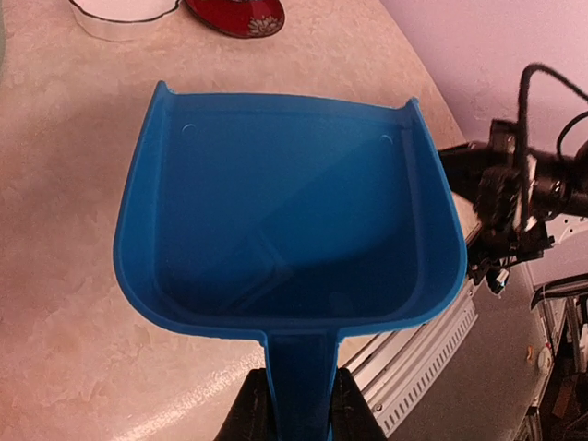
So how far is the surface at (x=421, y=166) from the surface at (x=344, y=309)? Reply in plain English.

As the crow flies, the surface at (x=421, y=166) to the surface at (x=344, y=309) is 6.8 cm.

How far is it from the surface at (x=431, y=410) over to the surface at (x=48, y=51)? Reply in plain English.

Measured in 3D, the distance from the surface at (x=431, y=410) to the surface at (x=48, y=51) is 67.4 cm.

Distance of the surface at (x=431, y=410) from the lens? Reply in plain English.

The estimated depth of the surface at (x=431, y=410) from the camera is 39.2 cm.

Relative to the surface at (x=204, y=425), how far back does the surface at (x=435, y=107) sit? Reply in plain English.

Relative to the camera, the surface at (x=435, y=107) is deeper than the surface at (x=204, y=425) by 36.8 cm.

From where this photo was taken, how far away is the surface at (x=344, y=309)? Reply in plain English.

The range from the camera to the surface at (x=344, y=309) is 11.4 cm.

